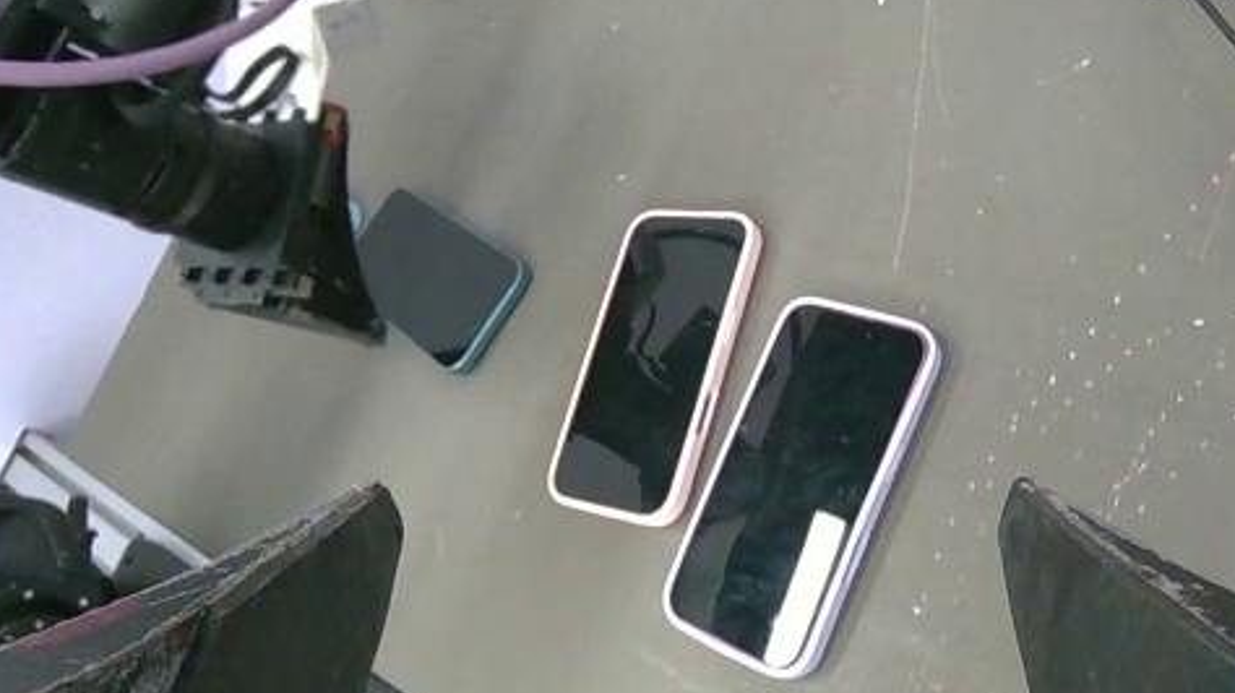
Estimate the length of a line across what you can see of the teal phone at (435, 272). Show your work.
Physical span ~ 7.0 cm
Edge pixels: (399, 329), (466, 226)
Apparent span = sqrt((466 - 399)**2 + (329 - 226)**2) = 123 px
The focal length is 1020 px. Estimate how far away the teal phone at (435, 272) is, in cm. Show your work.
Distance = focal length * physical span / apparent span = 1020 * 7.0 / 123 = 58.0 cm
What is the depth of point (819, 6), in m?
0.519
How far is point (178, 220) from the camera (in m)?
0.426
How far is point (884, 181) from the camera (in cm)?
46.3
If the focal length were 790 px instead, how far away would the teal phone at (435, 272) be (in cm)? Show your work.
Distance = focal length * physical span / apparent span = 790 * 7.0 / 123 = 45.0 cm
